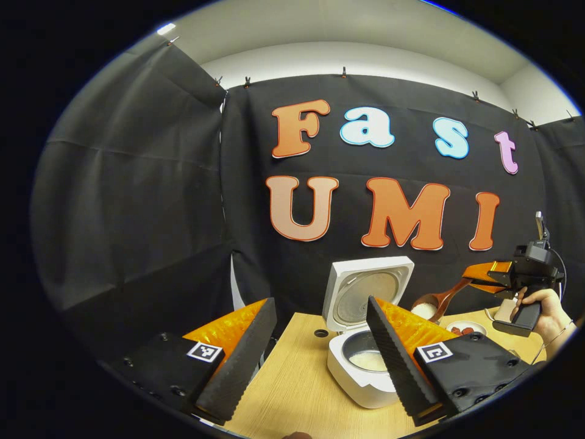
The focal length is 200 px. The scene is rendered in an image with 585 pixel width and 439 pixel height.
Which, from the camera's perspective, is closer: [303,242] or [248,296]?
[303,242]

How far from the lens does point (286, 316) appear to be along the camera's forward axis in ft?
3.075

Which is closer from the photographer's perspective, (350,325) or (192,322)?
(350,325)

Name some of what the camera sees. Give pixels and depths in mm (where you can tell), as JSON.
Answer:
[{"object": "wooden spoon", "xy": [438, 303], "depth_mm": 287}, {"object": "white rice cooker", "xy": [362, 377]}]

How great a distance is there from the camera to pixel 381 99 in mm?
660

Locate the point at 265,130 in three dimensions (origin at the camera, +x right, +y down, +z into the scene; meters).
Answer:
(-0.139, -0.482, 0.838)

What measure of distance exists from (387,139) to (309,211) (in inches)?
19.04

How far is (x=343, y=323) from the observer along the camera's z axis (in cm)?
43.0

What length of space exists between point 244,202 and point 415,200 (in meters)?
0.763

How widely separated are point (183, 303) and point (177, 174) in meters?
0.532

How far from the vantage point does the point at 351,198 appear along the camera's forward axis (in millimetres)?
737

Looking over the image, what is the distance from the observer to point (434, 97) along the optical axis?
1.876 ft

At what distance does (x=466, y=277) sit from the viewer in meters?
0.239

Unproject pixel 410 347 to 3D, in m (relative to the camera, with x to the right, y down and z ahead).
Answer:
(0.056, 0.074, 0.063)

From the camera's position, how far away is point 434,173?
62.2cm

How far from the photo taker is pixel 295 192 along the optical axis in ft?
2.706

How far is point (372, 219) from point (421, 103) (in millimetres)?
688

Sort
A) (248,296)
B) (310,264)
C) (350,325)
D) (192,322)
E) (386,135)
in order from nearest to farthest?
1. (350,325)
2. (192,322)
3. (386,135)
4. (310,264)
5. (248,296)
